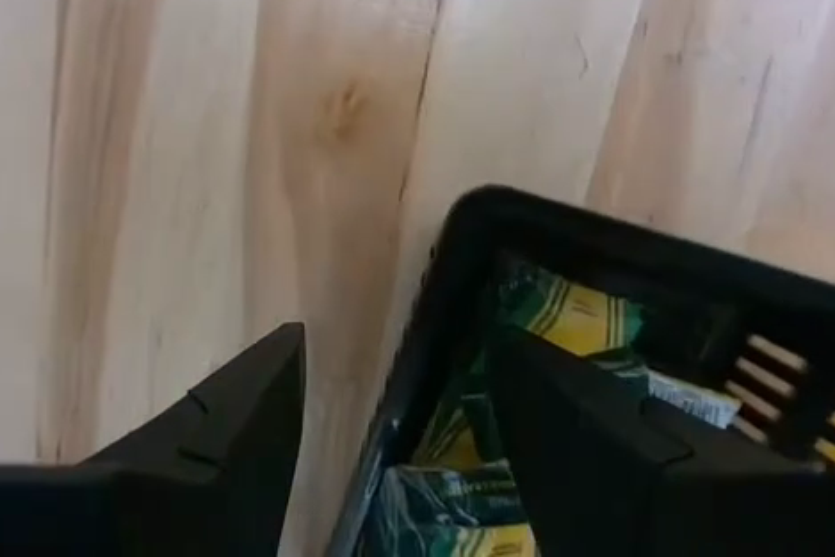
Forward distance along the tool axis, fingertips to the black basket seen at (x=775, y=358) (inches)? about 0.8 inches
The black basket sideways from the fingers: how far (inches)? 3.6 inches to the right
